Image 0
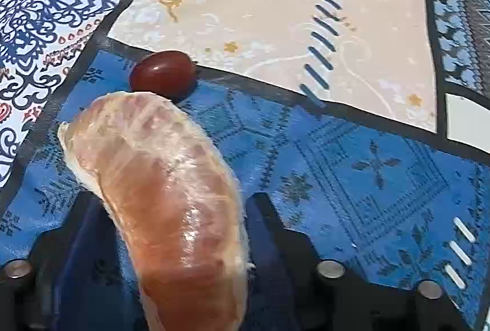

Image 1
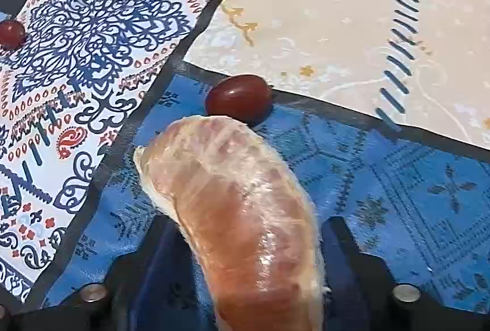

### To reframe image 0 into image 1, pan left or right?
left

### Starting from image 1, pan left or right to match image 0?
right

